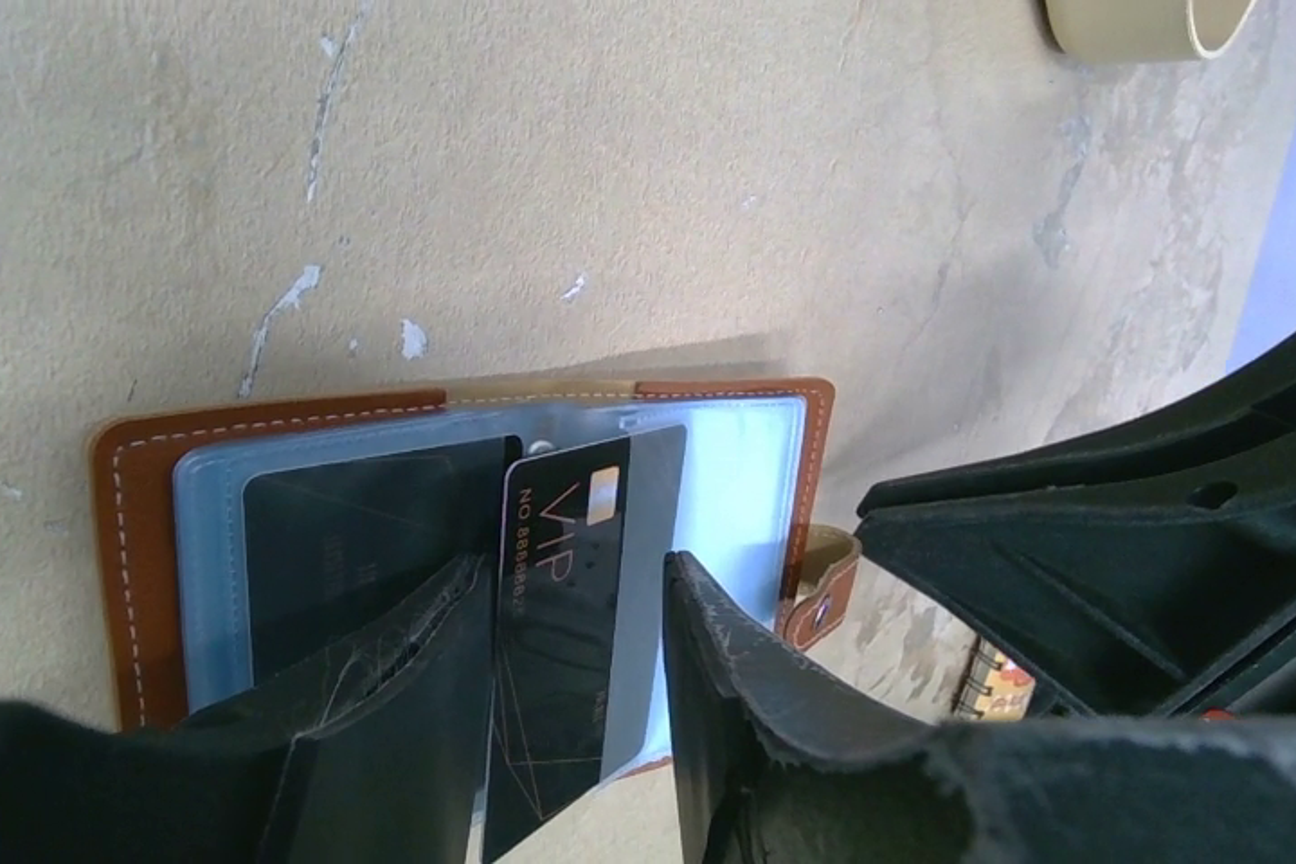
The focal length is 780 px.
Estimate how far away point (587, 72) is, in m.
0.147
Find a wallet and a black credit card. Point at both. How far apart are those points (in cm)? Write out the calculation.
Wallet: at (747, 495), depth ~ 18.9 cm
Black credit card: at (360, 522), depth ~ 13.1 cm
Gap across the image ~ 7.5 cm
Depth gap = 18.9 - 13.1 = 5.8 cm
Distance = sqrt(gap across the image**2 + depth gap**2) = sqrt(7.5**2 + 5.8**2) = 9.5 cm
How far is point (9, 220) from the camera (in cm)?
9.8
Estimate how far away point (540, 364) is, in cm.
15.8
